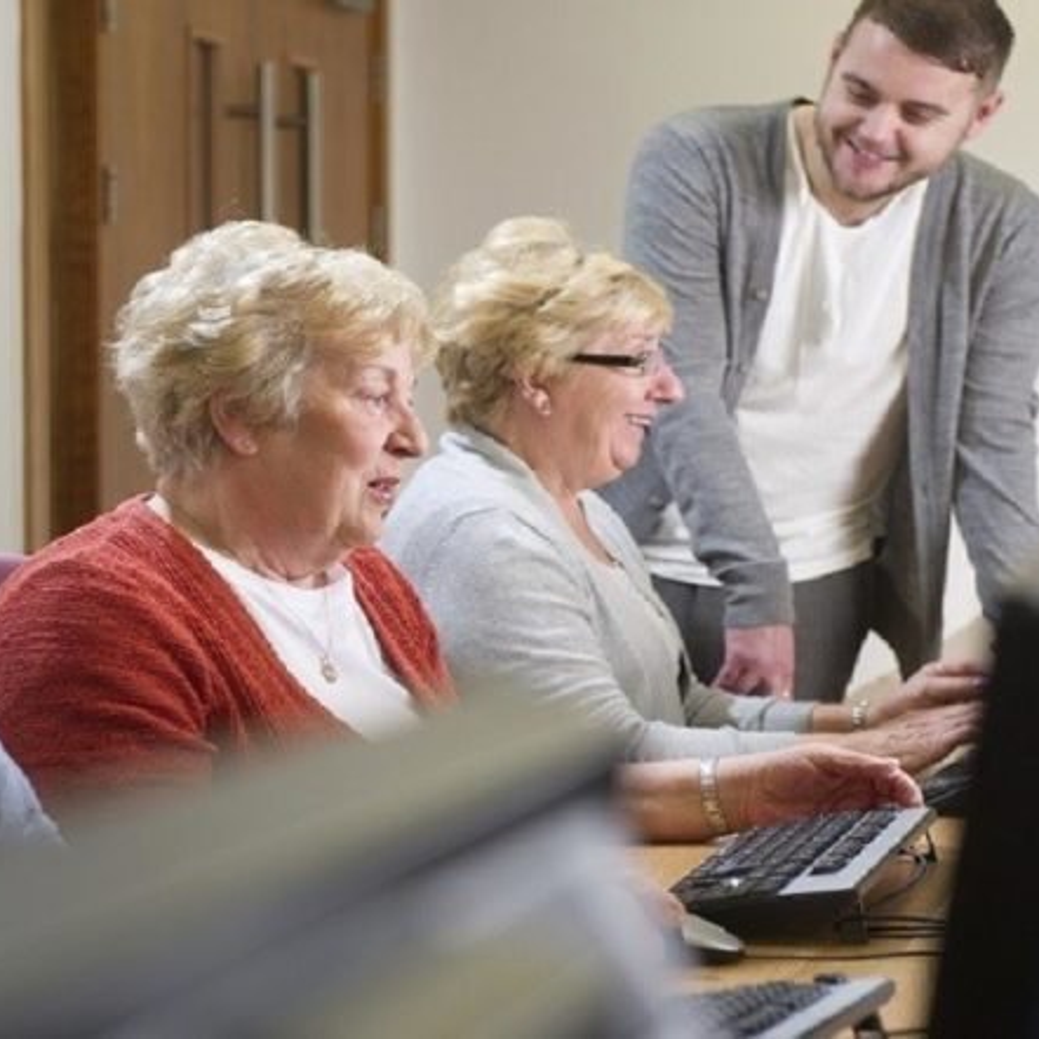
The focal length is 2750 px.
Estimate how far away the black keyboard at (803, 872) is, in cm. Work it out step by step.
Edge pixels: (671, 890), (916, 849)
Real span ≈ 19.9 cm
Span in pixels = √((916 − 671)² + (890 − 849)²) = 248 px
Distance from the camera = focal length × real span / span in pixels = 2750 × 19.9 / 248 = 220.7 cm
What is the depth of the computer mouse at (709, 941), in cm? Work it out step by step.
Edge pixels: (680, 924), (744, 956)
Real span ≈ 5.2 cm
Span in pixels = √((744 − 680)² + (956 − 924)²) = 72 px
Distance from the camera = focal length × real span / span in pixels = 2750 × 5.2 / 72 = 198.6 cm
